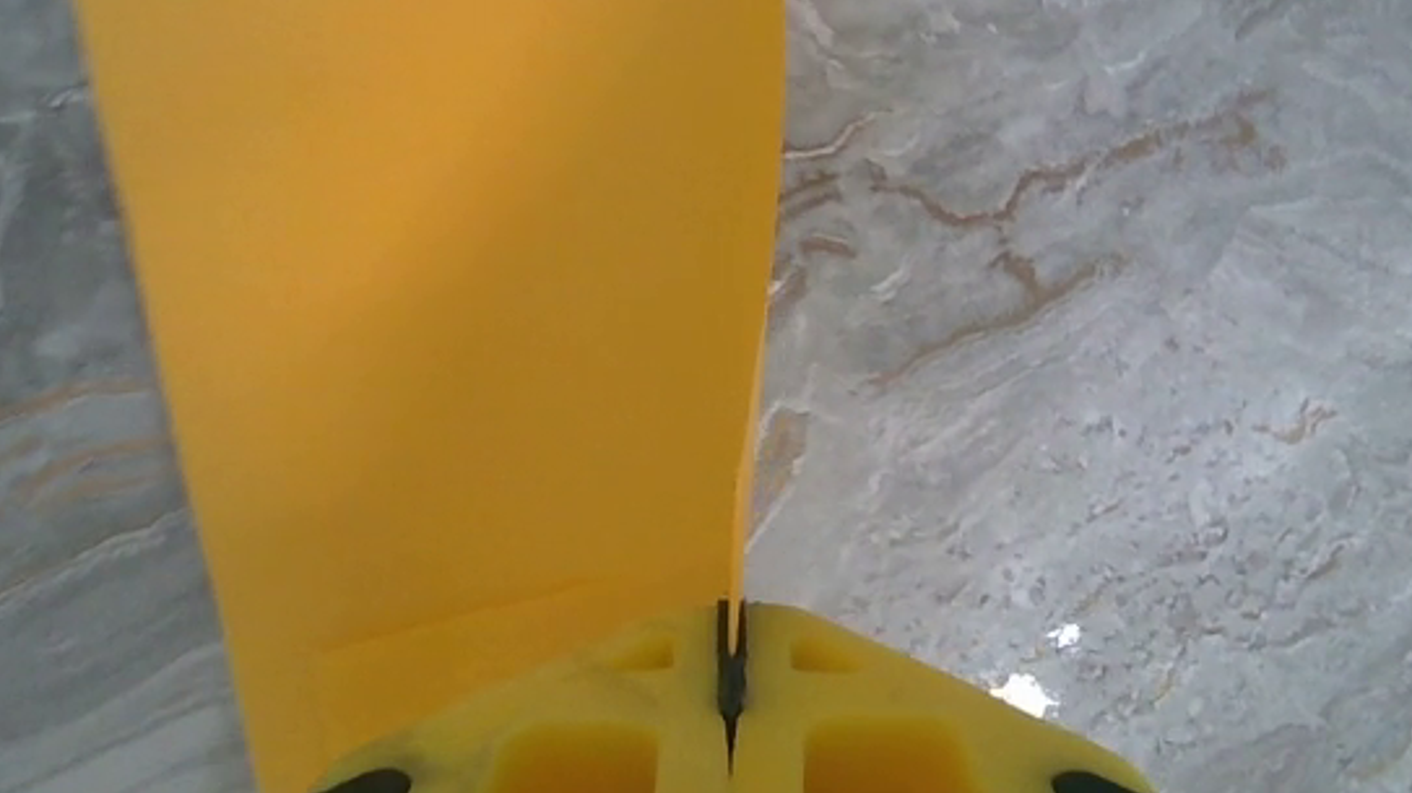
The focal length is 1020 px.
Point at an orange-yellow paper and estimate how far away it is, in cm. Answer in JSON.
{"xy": [438, 76], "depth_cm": 13.2}
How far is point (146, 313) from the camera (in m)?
0.124
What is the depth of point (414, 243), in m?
0.128
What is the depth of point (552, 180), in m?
0.136
